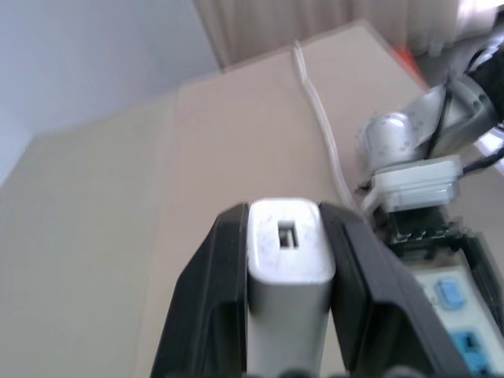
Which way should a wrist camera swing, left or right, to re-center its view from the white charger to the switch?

right

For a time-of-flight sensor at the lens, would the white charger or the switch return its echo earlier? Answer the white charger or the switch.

the white charger

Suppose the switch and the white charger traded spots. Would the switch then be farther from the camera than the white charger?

no

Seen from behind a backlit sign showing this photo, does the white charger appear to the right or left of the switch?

right

